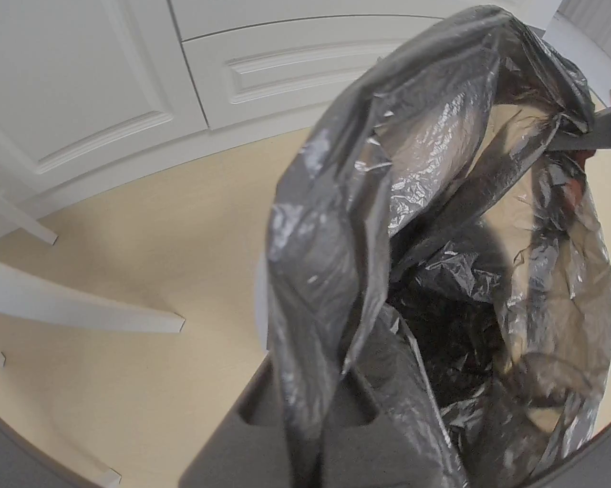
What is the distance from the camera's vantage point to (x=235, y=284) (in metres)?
0.415

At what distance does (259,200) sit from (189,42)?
0.296 meters

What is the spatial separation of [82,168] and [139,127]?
15.1cm

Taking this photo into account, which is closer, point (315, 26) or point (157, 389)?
point (315, 26)

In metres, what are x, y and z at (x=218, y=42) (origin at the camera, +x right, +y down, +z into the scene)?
(-0.126, -0.278, 0.264)

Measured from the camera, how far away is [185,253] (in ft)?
1.391

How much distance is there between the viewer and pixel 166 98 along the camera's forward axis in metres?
0.315

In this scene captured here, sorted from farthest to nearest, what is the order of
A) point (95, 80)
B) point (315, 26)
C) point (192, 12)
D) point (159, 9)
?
point (315, 26), point (95, 80), point (192, 12), point (159, 9)

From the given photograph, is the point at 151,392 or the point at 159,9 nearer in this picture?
the point at 159,9

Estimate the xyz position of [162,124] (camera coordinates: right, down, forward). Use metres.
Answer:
(-0.248, -0.198, 0.355)

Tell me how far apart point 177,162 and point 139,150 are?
3.56 inches

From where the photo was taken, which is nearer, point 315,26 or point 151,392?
point 315,26

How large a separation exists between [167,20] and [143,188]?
34.1 cm

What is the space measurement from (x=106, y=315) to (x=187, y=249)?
233 millimetres

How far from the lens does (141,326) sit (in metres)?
0.271

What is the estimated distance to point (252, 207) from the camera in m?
0.460

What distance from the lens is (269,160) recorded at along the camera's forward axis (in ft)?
1.622

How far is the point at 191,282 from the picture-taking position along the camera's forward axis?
1.342 feet

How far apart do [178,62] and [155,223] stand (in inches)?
11.62

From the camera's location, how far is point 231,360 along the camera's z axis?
0.377 m

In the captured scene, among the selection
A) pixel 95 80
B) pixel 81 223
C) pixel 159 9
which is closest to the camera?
pixel 159 9

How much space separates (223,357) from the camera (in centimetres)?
37.7

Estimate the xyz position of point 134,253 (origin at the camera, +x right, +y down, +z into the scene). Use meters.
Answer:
(-0.321, 0.028, 0.414)
